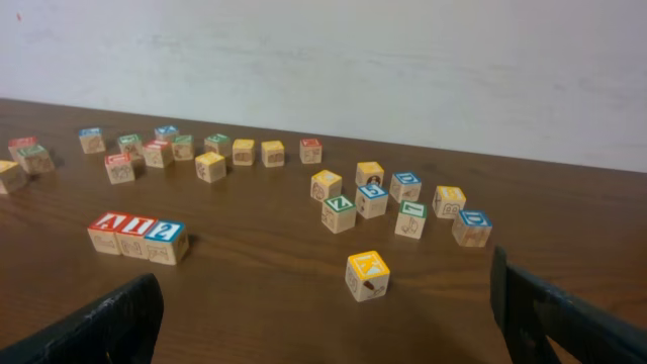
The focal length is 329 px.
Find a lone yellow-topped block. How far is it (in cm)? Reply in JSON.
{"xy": [366, 275], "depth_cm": 28.9}
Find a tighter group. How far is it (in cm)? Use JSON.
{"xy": [406, 187], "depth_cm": 43.0}
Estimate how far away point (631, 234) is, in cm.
41.9
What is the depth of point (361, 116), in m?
0.603
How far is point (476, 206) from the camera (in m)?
0.449
